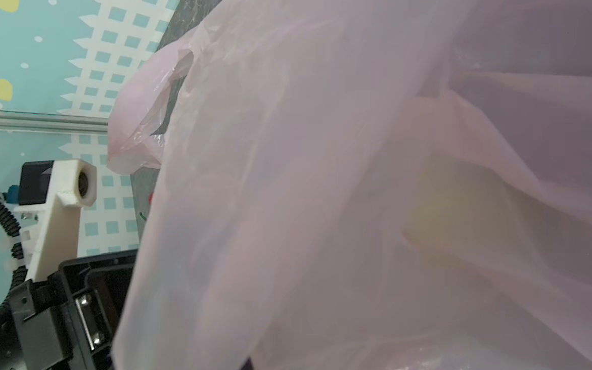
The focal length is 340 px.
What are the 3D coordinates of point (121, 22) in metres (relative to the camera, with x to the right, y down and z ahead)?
(-0.353, -0.309, 0.602)

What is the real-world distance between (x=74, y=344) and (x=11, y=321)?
62mm

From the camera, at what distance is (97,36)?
0.610 meters

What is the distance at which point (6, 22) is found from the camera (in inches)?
19.74

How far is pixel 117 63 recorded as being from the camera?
2.271ft

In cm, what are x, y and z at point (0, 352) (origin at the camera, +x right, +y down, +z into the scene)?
(-17.7, 9.6, 18.2)

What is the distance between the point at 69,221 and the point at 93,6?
527mm

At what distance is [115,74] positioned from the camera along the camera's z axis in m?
0.719

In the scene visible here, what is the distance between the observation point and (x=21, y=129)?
2.316 feet

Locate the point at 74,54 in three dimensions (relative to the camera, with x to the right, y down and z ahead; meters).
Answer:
(-0.474, -0.260, 0.622)

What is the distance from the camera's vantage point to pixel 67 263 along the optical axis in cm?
17.9

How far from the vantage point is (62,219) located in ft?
0.688

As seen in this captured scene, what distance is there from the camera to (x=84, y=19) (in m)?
0.564

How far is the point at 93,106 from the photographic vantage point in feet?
2.571

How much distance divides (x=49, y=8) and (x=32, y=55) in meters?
0.129
